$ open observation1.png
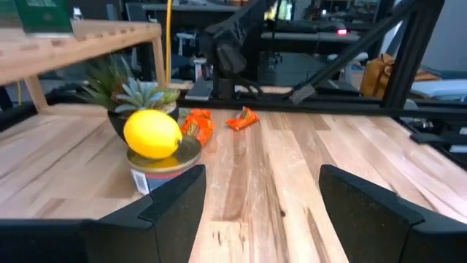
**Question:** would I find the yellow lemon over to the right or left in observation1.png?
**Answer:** left

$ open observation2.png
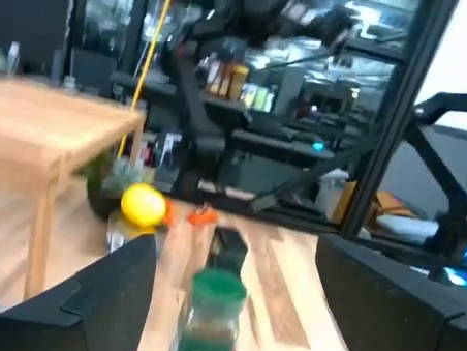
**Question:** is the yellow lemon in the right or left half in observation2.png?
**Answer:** left

